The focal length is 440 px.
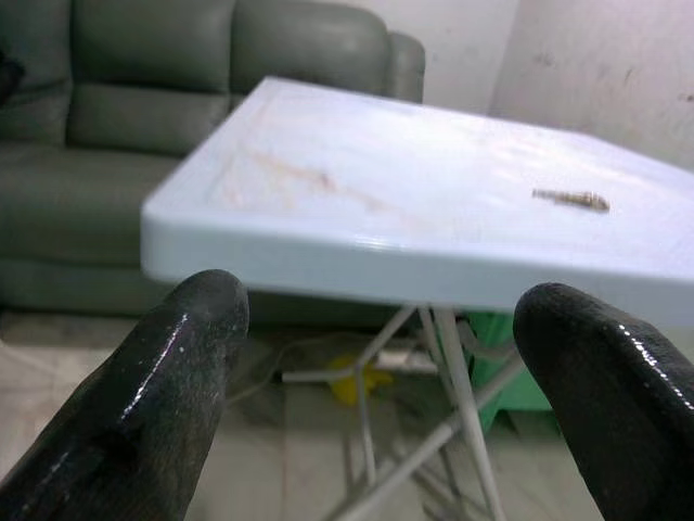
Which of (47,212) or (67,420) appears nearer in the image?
(67,420)

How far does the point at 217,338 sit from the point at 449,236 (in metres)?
0.26

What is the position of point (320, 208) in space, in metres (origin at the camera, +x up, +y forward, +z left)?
(0.037, 0.321, 0.025)

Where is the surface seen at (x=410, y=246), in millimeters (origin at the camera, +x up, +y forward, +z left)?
(9, 289, -37)

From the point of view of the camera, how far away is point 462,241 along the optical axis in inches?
12.17

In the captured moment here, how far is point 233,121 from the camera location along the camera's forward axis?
0.53 m

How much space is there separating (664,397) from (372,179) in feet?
1.19

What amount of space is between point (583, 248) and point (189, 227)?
0.29 m

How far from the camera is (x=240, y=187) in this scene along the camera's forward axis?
33.6cm

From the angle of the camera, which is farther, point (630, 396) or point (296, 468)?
point (296, 468)

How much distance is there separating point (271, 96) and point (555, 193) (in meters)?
0.47

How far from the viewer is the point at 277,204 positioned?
31.6 centimetres

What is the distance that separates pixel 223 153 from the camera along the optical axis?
0.41 metres

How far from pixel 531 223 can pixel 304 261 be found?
0.675 ft

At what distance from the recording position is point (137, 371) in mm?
61

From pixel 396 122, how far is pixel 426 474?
735mm

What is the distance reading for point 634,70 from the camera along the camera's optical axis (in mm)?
1121

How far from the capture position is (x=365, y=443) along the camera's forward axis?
0.83 metres

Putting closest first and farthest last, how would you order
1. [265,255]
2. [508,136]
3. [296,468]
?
1. [265,255]
2. [508,136]
3. [296,468]

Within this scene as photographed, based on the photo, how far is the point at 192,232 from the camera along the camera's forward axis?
26.9 cm

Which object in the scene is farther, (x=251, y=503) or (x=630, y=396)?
(x=251, y=503)

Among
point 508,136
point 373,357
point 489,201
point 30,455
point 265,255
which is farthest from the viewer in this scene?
point 373,357

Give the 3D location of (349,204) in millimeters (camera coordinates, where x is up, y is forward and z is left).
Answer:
(43, 340, 3)
